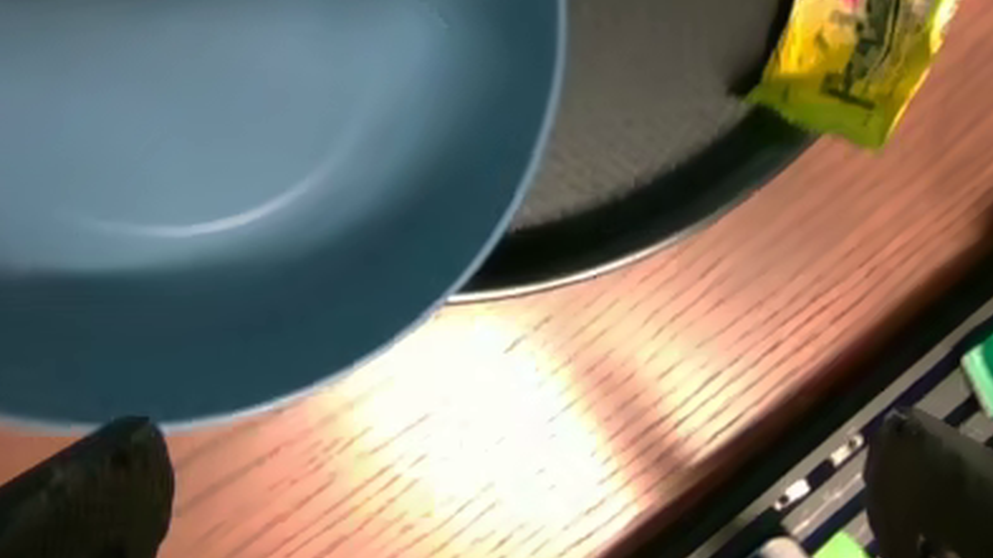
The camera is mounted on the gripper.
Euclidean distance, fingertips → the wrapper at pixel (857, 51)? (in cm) 21.0 centimeters
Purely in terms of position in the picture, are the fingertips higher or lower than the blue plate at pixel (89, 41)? Lower
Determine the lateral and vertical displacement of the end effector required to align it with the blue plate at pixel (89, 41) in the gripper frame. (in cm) Left by 12.3 centimeters, then up by 0.1 centimeters
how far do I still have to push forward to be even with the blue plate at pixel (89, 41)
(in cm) 15.4 centimeters
